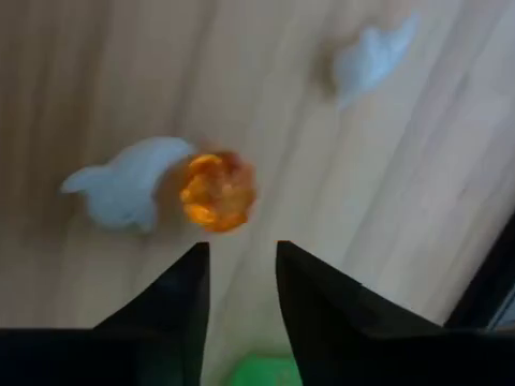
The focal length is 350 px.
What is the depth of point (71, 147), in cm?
9.0
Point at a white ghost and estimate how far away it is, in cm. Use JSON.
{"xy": [117, 183], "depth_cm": 9.8}
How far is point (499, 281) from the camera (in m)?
0.212
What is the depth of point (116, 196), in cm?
10.0
